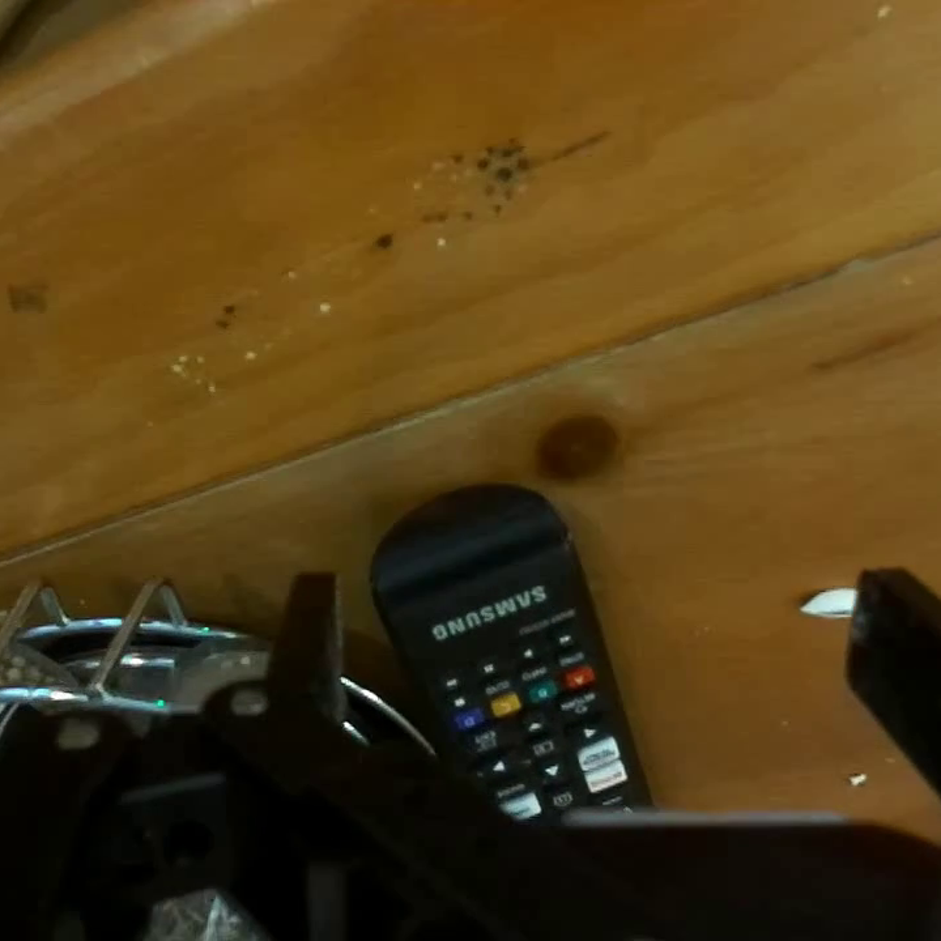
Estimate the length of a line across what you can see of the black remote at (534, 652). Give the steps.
Actual span ≈ 4.4 cm
Edge pixels: (414, 688), (601, 633)
Span in pixels = √((601 - 414)² + (688 - 633)²) = 195 px
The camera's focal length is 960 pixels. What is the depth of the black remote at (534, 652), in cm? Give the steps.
Distance = focal length · actual span / span in pixels = 960 · 4.4 / 195 = 21.7 cm
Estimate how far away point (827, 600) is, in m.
0.226
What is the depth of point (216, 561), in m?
0.235
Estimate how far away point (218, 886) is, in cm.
11.7
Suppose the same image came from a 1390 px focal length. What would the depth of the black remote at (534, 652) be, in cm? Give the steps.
Distance = focal length · actual span / span in pixels = 1390 · 4.4 / 195 = 31.4 cm
